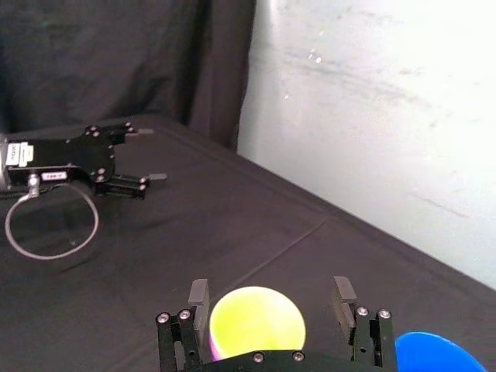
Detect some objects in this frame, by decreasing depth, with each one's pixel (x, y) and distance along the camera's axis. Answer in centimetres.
yellow cup: [247, 319]; 23.1 cm
blue cup: [416, 351]; 22.9 cm

